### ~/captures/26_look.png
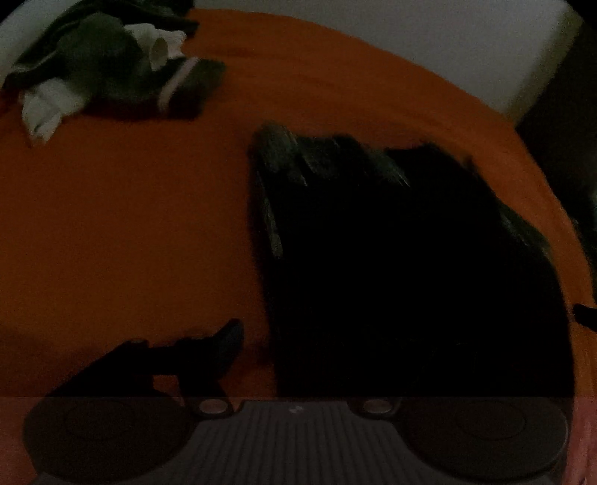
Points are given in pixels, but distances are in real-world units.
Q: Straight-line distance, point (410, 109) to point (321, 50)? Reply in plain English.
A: distance from point (410, 109) to point (321, 50) is roughly 243 mm
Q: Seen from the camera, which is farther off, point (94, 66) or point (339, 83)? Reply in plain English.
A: Given point (94, 66) and point (339, 83), the farther one from the lens is point (339, 83).
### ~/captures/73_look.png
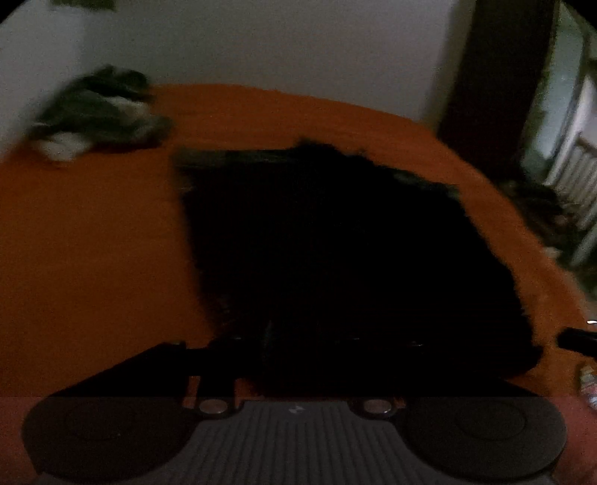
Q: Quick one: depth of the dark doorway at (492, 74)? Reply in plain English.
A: The depth at the dark doorway at (492, 74) is 937 mm.
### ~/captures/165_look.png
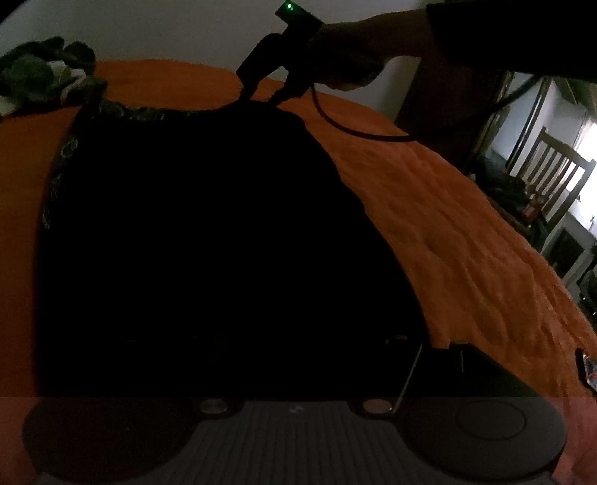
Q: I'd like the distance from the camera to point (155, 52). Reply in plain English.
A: The estimated depth of point (155, 52) from the camera is 713 mm.
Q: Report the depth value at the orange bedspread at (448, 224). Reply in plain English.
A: The orange bedspread at (448, 224) is at a depth of 384 mm.
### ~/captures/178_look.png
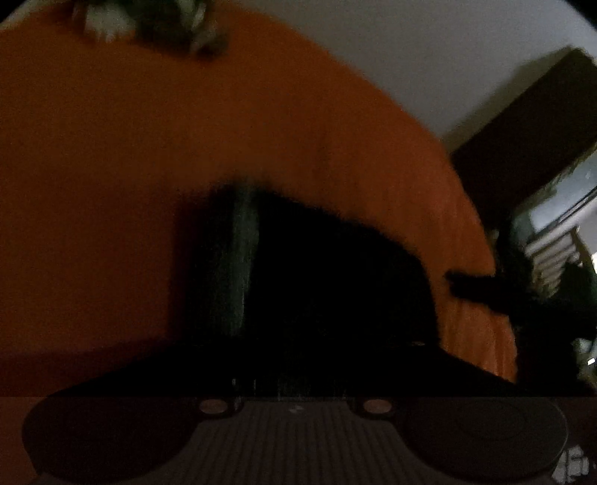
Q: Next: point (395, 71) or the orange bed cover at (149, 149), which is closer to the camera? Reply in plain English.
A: Comparing point (395, 71) with the orange bed cover at (149, 149), the nearer to the camera is the orange bed cover at (149, 149).
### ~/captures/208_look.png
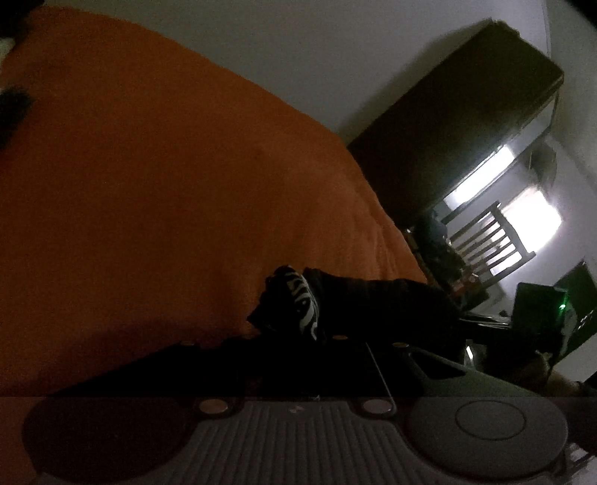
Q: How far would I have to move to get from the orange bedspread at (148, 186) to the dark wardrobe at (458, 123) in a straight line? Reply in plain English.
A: A string stretched from the orange bedspread at (148, 186) to the dark wardrobe at (458, 123) would measure 1326 mm.
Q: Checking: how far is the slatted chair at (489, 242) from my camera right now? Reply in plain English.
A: The estimated depth of the slatted chair at (489, 242) from the camera is 1302 mm.
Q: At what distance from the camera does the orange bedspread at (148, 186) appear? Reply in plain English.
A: The depth at the orange bedspread at (148, 186) is 269 mm.
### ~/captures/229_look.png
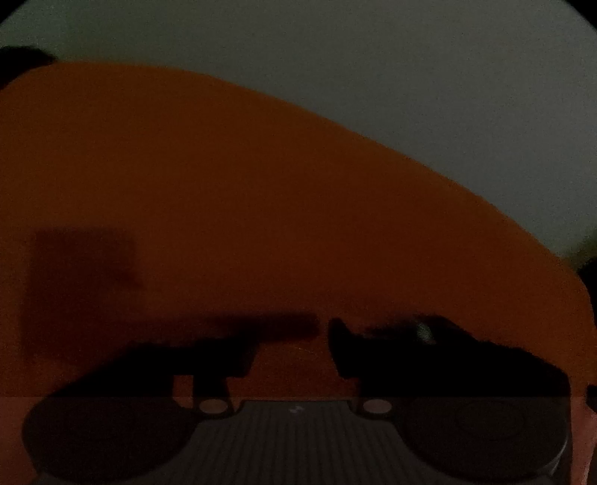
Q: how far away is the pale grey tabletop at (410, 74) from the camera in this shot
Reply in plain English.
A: Looking through the camera, the pale grey tabletop at (410, 74) is about 306 mm away.
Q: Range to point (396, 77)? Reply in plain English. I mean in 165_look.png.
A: The distance between the lens and point (396, 77) is 1213 mm.
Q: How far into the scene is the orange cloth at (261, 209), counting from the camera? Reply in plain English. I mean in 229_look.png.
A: The orange cloth at (261, 209) appears at a camera distance of 231 mm.
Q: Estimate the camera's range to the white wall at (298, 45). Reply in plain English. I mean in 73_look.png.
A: From the lens, the white wall at (298, 45) is about 1005 mm away.
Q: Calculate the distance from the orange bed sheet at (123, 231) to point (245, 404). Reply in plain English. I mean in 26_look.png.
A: The orange bed sheet at (123, 231) and point (245, 404) are 197 mm apart.
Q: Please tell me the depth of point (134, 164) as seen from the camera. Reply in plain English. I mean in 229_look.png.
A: Point (134, 164) lies at roughly 204 mm from the camera.
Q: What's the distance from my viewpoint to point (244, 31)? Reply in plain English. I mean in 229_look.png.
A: Relative to the camera, point (244, 31) sits at a depth of 276 mm.
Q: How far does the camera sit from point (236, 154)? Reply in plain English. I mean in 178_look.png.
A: Seen from the camera, point (236, 154) lies at a depth of 305 mm.
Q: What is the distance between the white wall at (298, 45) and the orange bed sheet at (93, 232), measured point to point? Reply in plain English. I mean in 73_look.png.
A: Between the white wall at (298, 45) and the orange bed sheet at (93, 232), the distance is 1222 mm.
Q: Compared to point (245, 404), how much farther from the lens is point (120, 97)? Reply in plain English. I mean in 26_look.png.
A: From the viewpoint, point (120, 97) is farther than point (245, 404) by approximately 178 mm.
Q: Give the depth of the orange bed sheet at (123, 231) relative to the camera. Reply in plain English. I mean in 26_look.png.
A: Seen from the camera, the orange bed sheet at (123, 231) lies at a depth of 200 mm.
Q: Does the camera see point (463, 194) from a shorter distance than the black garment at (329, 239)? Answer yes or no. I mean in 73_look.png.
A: No.
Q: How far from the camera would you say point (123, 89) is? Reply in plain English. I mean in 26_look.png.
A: Point (123, 89) lies at roughly 245 mm from the camera.
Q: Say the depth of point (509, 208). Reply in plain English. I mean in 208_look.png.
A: Point (509, 208) lies at roughly 2092 mm from the camera.
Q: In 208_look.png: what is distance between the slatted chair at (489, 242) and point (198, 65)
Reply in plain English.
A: Going straight from the slatted chair at (489, 242) to point (198, 65) covers 1604 mm.
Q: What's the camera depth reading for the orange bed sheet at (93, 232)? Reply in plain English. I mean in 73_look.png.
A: Along the camera's viewing axis, the orange bed sheet at (93, 232) is 287 mm out.
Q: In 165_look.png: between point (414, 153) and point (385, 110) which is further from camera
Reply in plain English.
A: From the camera's viewpoint, the farther of point (414, 153) and point (385, 110) is point (385, 110).
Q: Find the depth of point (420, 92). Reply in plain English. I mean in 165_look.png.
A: Relative to the camera, point (420, 92) sits at a depth of 1233 mm.
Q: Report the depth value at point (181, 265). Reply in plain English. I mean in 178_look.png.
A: Point (181, 265) sits 210 mm from the camera.
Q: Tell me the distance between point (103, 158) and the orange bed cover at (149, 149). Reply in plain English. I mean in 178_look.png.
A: distance from point (103, 158) to the orange bed cover at (149, 149) is roughly 51 mm
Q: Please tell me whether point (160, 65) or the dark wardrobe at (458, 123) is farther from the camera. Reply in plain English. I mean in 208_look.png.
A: When point (160, 65) and the dark wardrobe at (458, 123) are compared by camera distance, the farther is the dark wardrobe at (458, 123).
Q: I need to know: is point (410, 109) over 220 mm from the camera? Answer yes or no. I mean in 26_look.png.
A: Yes.
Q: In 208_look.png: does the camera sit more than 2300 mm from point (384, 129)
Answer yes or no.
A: No.
